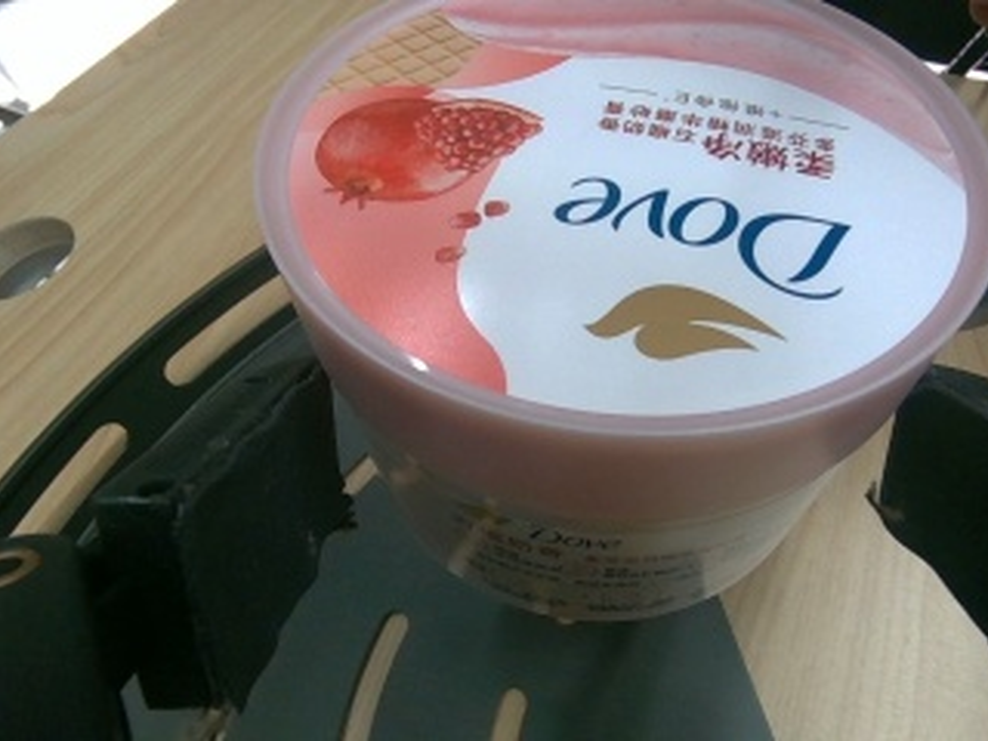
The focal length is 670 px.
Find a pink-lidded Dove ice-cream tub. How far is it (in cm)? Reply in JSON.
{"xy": [634, 239], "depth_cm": 7.1}
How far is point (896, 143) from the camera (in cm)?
7.9
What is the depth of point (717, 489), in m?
0.07
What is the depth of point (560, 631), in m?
0.19
